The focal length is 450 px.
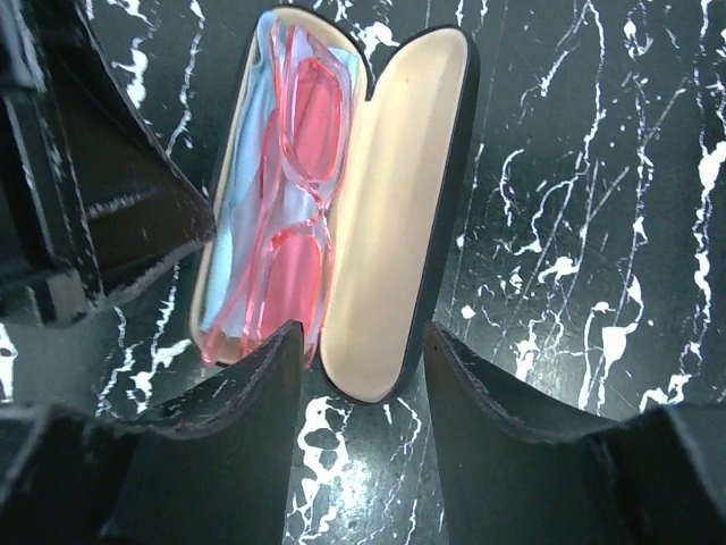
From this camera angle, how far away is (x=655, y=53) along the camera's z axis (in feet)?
0.766

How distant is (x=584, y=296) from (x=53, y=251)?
0.227 meters

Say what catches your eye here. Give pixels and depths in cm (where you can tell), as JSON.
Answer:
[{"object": "pink sunglasses", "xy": [304, 136], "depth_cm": 19.6}, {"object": "light blue cloth", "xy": [239, 183], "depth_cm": 19.0}, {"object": "black case", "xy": [448, 217]}]

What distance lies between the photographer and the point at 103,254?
121 mm

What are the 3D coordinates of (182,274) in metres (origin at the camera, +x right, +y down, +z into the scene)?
(-0.091, -0.002, 0.218)

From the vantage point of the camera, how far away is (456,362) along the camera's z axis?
4.10 inches

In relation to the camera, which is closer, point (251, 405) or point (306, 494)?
point (251, 405)

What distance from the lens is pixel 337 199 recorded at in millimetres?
208

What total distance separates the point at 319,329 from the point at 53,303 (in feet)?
0.411

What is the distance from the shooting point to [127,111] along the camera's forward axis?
0.123m

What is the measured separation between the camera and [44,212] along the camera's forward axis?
0.296ft

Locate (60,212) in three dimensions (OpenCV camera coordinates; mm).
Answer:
(-65, -14, 94)

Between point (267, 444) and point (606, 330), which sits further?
point (606, 330)

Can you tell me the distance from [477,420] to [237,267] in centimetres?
13.7

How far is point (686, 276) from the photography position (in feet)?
0.770

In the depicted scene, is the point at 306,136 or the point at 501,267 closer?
the point at 306,136

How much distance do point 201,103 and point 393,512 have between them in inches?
8.91

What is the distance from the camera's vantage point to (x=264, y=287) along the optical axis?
192 mm
